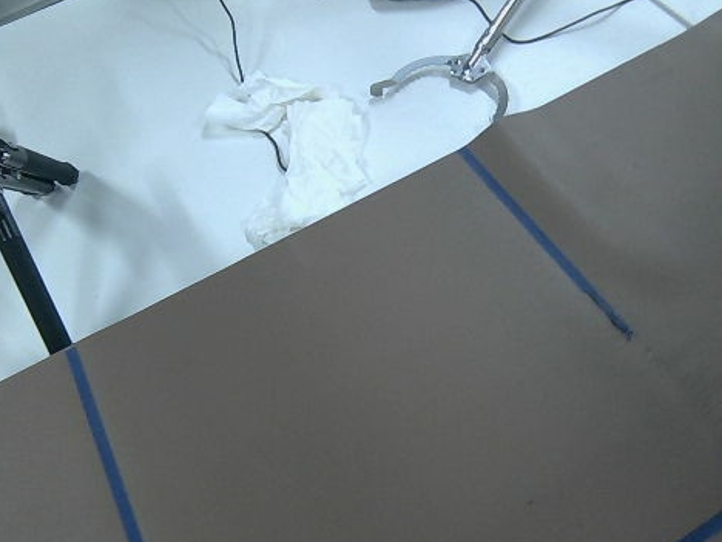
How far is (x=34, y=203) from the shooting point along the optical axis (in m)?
0.88

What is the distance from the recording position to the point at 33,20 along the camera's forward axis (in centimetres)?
108.6

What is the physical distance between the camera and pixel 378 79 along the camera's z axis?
0.92 m

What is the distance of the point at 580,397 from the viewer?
538 mm

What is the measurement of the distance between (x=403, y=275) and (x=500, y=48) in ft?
1.44

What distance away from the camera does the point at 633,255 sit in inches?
23.75

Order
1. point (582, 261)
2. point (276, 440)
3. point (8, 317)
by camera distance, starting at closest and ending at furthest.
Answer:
1. point (276, 440)
2. point (582, 261)
3. point (8, 317)

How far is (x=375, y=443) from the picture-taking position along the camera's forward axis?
543 millimetres

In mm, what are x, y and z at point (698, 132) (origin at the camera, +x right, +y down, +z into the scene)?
(320, -132, 668)

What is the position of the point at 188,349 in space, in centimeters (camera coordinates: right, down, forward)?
(-14.4, 6.7, 61.5)

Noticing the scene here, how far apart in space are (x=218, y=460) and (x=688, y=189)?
468 millimetres

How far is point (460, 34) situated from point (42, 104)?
21.68 inches

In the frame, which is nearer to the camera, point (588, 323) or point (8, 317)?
point (588, 323)

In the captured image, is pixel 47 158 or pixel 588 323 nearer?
pixel 588 323

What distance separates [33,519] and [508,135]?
526 millimetres

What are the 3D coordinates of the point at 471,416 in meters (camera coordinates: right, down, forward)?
(0.085, 0.112, 0.544)

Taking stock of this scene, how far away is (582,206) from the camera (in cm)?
63.9

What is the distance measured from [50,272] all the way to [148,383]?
0.29 meters

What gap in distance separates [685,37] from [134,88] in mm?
672

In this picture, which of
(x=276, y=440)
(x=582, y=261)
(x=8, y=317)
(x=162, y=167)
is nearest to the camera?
(x=276, y=440)

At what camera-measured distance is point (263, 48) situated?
979mm

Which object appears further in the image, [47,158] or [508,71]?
[508,71]

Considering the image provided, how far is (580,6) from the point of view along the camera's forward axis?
3.115ft
